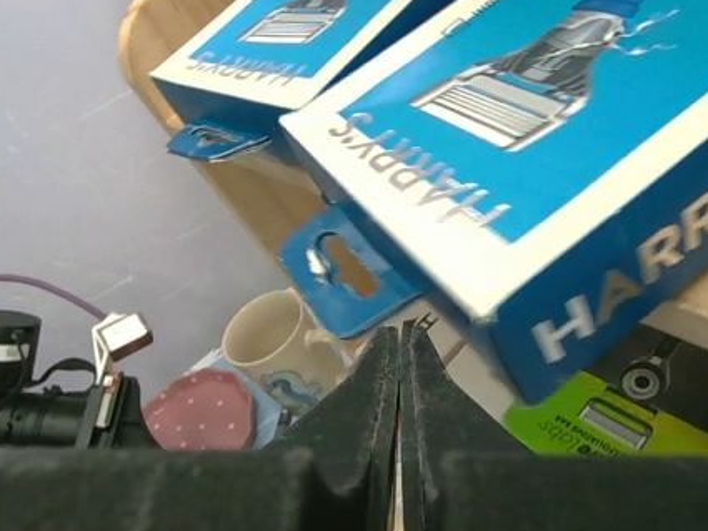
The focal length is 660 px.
additional distance point (512, 32) beyond point (603, 228): 2.3 in
estimated depth of point (302, 0): 10.8 in
measured distance point (393, 120) to point (683, 413): 8.0 in
farther one between point (503, 416) and point (393, 120): point (503, 416)
camera depth of point (683, 413): 11.2 in
point (512, 32) → point (557, 421) length: 7.9 in
point (557, 421) depth (from camera): 12.3 in
